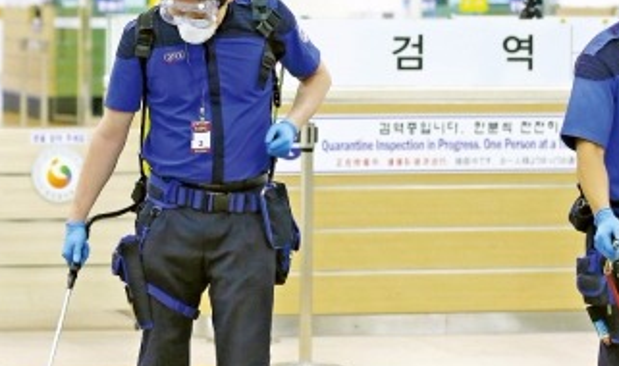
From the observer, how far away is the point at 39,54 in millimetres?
34556

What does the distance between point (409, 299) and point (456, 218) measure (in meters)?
0.41

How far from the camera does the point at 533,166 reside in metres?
15.3

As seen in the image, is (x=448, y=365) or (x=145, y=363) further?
(x=448, y=365)

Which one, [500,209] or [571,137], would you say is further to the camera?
[500,209]

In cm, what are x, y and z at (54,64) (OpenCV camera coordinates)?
(-250, -117, 3416)

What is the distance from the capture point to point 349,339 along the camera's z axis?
15066 mm

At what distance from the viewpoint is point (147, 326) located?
911 centimetres

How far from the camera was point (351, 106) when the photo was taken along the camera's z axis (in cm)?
1494

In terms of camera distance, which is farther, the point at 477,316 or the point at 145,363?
the point at 477,316

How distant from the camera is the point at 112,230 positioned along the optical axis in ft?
50.5

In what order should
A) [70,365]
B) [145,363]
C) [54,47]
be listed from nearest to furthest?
[145,363]
[70,365]
[54,47]

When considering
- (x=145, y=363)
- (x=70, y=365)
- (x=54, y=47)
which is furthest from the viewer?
(x=54, y=47)

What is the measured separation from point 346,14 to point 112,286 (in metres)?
11.5

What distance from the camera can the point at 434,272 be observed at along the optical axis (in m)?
15.3

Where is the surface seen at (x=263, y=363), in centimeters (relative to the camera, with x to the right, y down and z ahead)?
(-12, 47, 903)

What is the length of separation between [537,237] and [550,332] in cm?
43

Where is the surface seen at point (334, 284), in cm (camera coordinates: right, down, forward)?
(11, 44, 1518)

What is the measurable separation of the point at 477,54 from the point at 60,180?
6.19 ft

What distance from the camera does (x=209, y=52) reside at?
8.89 meters

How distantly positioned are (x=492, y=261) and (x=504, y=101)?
2.42ft

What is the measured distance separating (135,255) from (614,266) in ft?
4.16

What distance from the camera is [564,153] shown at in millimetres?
15338
